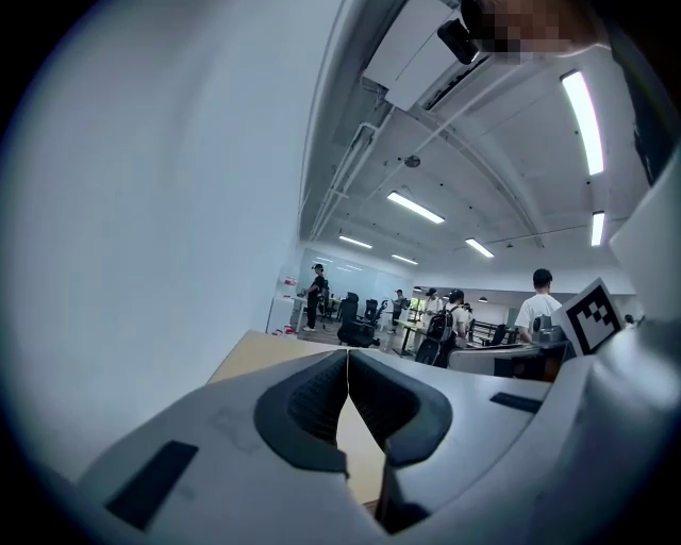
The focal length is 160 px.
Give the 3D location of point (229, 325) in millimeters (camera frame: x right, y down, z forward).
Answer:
(-481, 226, 584)

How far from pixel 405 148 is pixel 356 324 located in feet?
9.430

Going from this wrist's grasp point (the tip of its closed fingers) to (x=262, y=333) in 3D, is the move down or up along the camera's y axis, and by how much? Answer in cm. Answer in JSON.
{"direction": "down", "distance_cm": 36.1}

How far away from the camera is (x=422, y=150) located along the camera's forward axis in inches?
78.63

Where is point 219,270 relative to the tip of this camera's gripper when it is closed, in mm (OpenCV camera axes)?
(-378, -57, 307)

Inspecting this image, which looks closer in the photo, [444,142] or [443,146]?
[444,142]

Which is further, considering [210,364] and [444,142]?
[444,142]

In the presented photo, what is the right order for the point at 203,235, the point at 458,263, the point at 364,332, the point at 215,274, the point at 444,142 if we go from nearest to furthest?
1. the point at 203,235
2. the point at 215,274
3. the point at 444,142
4. the point at 364,332
5. the point at 458,263

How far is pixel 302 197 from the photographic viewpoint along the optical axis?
6.766 feet

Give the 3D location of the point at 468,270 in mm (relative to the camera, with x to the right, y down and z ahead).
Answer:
(3998, -39, 4333)

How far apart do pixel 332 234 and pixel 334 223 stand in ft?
1.287

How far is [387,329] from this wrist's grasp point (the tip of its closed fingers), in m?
5.344

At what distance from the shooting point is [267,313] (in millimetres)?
1828

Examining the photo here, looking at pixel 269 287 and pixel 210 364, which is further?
pixel 269 287

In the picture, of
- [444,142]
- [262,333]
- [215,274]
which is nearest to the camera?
[215,274]

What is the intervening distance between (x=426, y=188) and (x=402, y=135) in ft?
4.538

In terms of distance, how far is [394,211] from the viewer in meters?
4.122

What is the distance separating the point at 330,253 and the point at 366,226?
1493mm

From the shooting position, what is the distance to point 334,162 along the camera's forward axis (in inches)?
106.39

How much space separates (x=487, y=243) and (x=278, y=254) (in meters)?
5.597

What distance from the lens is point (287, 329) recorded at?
1870 millimetres

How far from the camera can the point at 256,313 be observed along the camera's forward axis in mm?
1165

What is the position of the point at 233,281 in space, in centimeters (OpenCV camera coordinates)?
(-42.2, 3.7, 55.5)

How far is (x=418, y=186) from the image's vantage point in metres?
2.915

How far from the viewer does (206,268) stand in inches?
13.38

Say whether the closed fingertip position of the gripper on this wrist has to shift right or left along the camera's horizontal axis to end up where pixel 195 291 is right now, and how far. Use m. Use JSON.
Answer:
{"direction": "left", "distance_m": 0.358}

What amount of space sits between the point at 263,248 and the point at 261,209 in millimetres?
314
